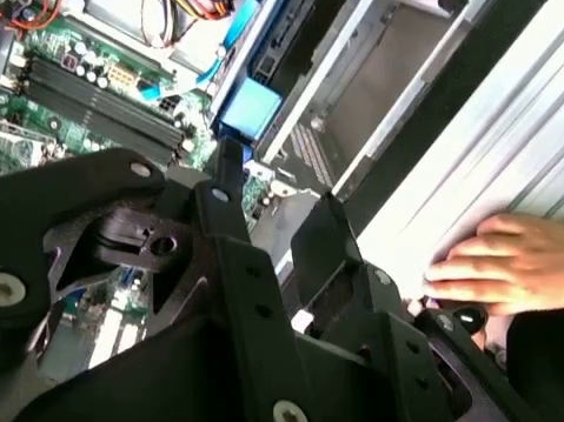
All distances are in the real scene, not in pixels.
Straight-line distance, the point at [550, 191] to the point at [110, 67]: 0.417 meters.
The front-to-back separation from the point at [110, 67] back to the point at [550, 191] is 0.113 meters.
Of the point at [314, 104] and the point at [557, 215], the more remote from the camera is the point at [557, 215].
